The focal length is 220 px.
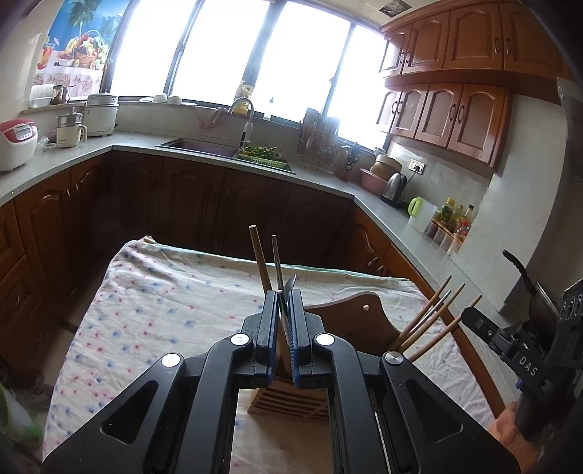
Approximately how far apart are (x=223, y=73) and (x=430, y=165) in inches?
67.06

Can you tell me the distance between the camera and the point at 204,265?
1.422 ft

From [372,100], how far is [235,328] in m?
2.008

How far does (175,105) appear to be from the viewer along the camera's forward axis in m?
1.311

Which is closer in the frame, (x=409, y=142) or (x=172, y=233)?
(x=172, y=233)

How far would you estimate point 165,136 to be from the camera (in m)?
1.350

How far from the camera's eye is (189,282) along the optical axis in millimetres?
382

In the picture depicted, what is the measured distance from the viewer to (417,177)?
1375 mm

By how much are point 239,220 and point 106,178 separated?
0.837 m

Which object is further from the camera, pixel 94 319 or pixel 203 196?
pixel 203 196

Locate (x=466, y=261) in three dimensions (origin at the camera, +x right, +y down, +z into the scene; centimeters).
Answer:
(79.8, 9.7, 71.7)

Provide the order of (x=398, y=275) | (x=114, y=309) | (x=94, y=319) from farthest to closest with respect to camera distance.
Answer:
(x=398, y=275) → (x=114, y=309) → (x=94, y=319)

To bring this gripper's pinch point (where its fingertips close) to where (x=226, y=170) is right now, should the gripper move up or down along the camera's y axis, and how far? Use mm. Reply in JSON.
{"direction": "up", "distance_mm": 381}

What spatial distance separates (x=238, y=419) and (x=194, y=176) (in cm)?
110.0

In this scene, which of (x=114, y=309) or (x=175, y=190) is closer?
(x=114, y=309)

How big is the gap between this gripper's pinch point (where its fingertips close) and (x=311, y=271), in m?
0.375

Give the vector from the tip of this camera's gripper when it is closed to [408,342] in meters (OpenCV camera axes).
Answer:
(0.137, 0.075, 0.063)

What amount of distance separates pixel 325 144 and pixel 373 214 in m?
0.665

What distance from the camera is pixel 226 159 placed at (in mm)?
1071

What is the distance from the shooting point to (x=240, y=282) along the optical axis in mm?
427

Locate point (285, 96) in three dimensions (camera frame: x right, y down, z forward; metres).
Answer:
(0.042, -1.129, 1.523)

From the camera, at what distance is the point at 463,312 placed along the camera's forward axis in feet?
0.492

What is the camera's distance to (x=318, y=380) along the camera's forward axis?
0.215 ft

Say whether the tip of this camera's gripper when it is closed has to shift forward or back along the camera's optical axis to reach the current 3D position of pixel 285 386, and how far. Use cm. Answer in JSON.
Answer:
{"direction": "forward", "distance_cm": 3.6}

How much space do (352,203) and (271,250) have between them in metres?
0.547

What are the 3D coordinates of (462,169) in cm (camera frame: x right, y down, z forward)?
(108.5, -41.5, 96.9)

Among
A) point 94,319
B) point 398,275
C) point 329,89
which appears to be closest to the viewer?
point 94,319
